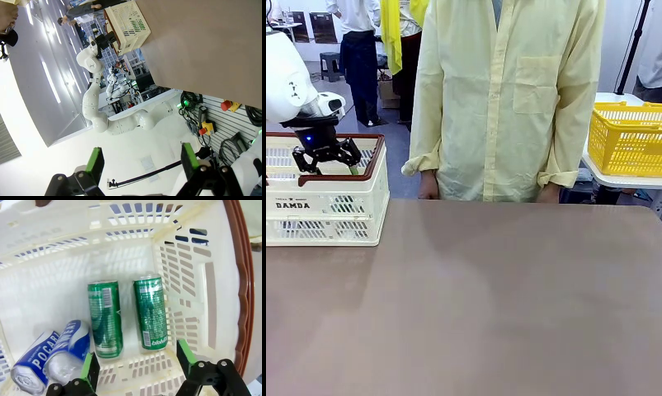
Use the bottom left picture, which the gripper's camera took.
> depth of the blue-and-silver can at (69,349)
(Unit: m) Digits only.
0.169
> Is the camera closer to the basket floor at (49,298) than to the spot at pixel (160,225)?
No.
> How far off is the blue can at (34,361) from whoever took this picture (m)? Digits only.
0.145
> ok so the spot at pixel (195,274) and the spot at pixel (104,267), which one is further away from the camera in this shot
spot at pixel (104,267)
> Any idea how far the blue can at (34,361) is from the basket floor at (49,298) (m)? Digits only.
0.136
> Which has more distance from the camera: the spot at pixel (147,335) or the spot at pixel (52,248)?
spot at pixel (147,335)
> Say how far the spot at pixel (195,274) is from the spot at pixel (117,374). (Unit: m) Digits only.
0.212
